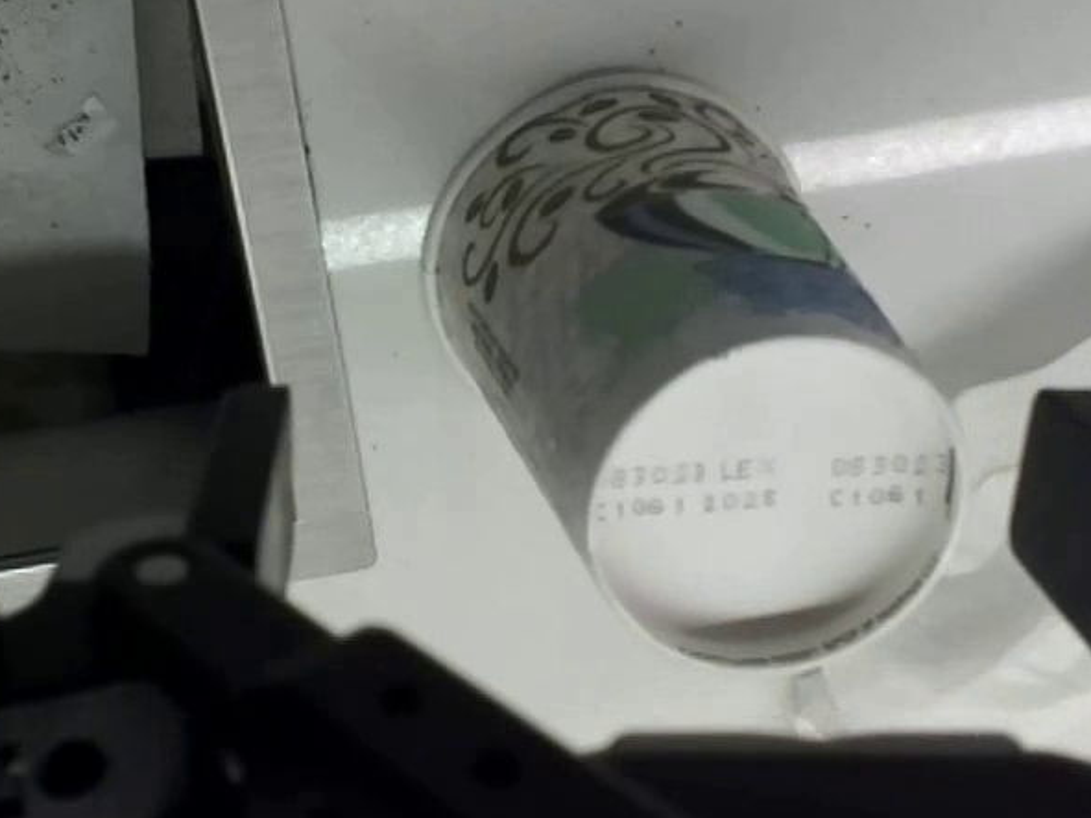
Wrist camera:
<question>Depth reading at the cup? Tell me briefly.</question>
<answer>Looks like 212 mm.</answer>
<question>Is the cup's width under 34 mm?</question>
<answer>No</answer>
